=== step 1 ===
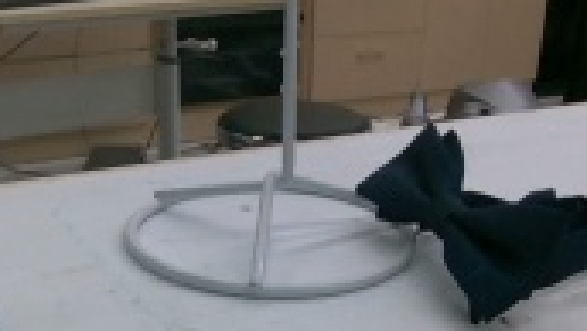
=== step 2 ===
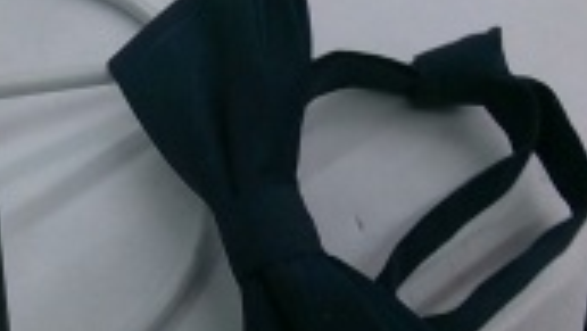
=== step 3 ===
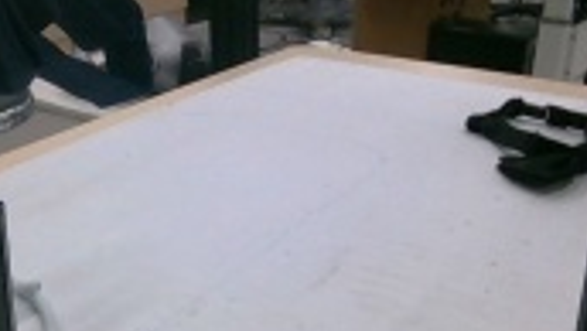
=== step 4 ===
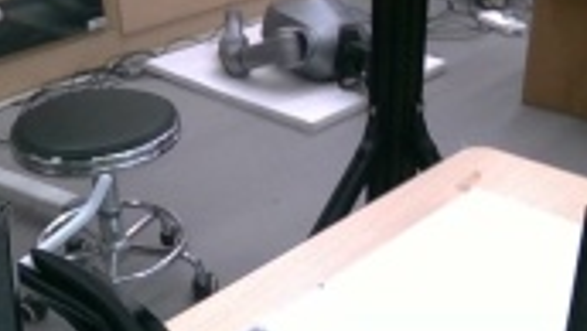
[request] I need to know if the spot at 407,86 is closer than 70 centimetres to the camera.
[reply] Nope
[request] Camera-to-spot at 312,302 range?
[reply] The camera depth at the spot at 312,302 is 51.4 centimetres.
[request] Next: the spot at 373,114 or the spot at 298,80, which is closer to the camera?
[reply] Of the spot at 373,114 and the spot at 298,80, the one in front from the camera's view is the spot at 373,114.
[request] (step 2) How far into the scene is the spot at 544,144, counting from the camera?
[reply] The z-distance from the camera to the spot at 544,144 is 17.9 centimetres.
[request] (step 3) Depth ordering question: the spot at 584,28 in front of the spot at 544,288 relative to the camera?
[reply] Nope
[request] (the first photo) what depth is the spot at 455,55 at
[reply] The depth of the spot at 455,55 is 345.4 centimetres.
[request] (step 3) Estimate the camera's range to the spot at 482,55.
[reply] The distance between the camera and the spot at 482,55 comes out to 225.9 centimetres.
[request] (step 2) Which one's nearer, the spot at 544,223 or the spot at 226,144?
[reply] From the camera's viewpoint, the closer of the spot at 544,223 and the spot at 226,144 is the spot at 226,144.
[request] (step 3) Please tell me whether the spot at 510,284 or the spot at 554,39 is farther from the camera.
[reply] Comparing how far the spot at 510,284 and the spot at 554,39 are from the camera, the farther is the spot at 554,39.
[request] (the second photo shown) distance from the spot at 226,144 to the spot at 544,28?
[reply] The spot at 226,144 and the spot at 544,28 are 10.8 centimetres apart.
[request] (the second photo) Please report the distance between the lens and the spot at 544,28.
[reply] The spot at 544,28 lies at roughly 21.6 centimetres from the camera.
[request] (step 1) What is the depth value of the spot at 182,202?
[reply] The camera sees the spot at 182,202 at a depth of 39.7 centimetres.
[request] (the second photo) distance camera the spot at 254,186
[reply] The spot at 254,186 lies at roughly 15.1 centimetres from the camera.
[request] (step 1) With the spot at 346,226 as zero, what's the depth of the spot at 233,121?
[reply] Along the optical axis, the spot at 233,121 is offset behind the spot at 346,226 by 114.5 centimetres.
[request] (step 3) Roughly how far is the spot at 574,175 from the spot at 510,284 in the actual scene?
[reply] Taking depth into account, the spot at 574,175 and the spot at 510,284 are 13.8 centimetres apart.
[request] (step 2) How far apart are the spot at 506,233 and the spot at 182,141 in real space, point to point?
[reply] The spot at 506,233 and the spot at 182,141 sit about 8.2 centimetres from each other.
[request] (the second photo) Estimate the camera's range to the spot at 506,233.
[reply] The z-distance from the camera to the spot at 506,233 is 18.3 centimetres.
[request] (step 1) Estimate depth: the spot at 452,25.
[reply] Along the camera's viewing axis, the spot at 452,25 is 339.9 centimetres out.
